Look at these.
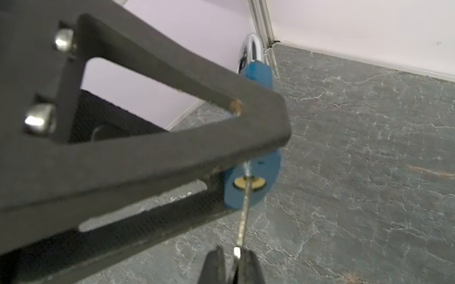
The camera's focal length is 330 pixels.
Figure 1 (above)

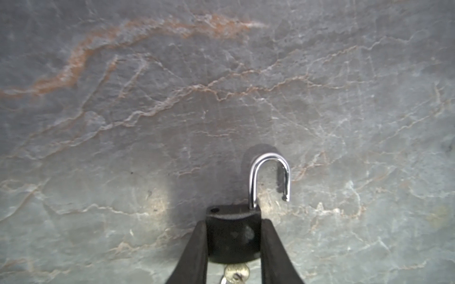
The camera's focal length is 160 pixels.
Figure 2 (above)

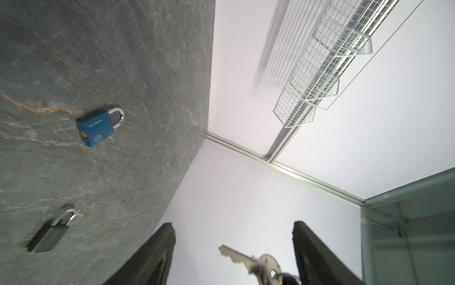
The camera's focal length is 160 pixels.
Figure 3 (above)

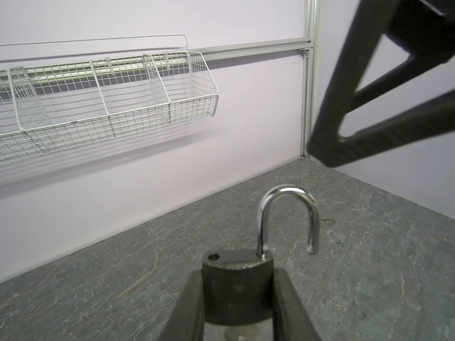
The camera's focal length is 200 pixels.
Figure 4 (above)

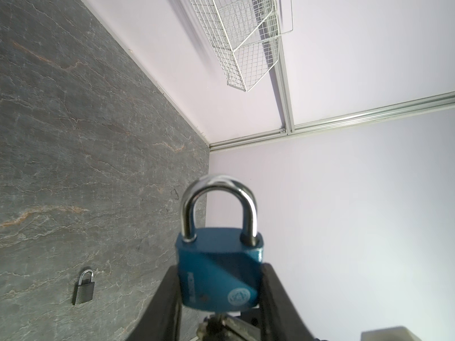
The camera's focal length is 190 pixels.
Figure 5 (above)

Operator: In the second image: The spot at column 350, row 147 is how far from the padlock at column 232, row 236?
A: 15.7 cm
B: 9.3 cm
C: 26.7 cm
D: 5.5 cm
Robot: B
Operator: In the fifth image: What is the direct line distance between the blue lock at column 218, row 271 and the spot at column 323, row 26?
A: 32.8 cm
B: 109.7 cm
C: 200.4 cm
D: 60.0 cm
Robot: D
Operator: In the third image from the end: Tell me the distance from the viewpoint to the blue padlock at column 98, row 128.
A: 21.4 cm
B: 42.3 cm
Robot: A
